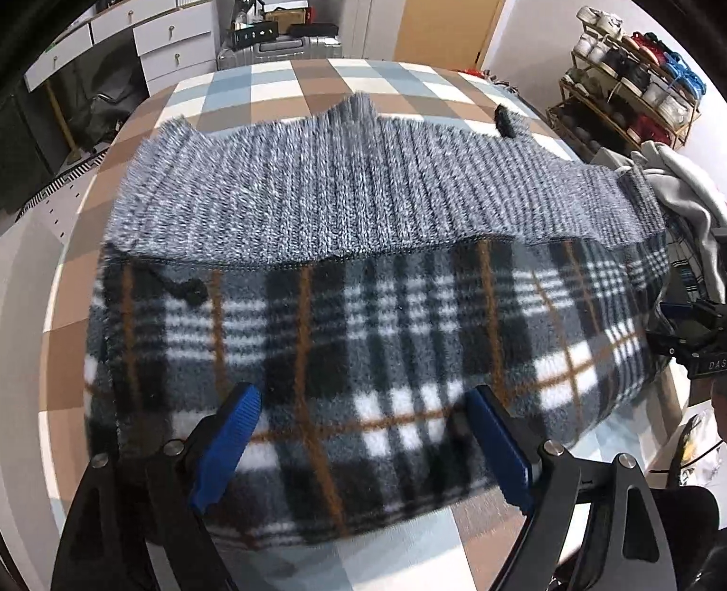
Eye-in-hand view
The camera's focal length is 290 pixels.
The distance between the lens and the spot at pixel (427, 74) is 39.0 cm.
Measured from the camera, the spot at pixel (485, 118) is 32.3 cm away.
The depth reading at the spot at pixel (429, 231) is 12.4 cm.
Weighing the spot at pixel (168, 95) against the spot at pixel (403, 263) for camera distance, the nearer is the spot at pixel (403, 263).
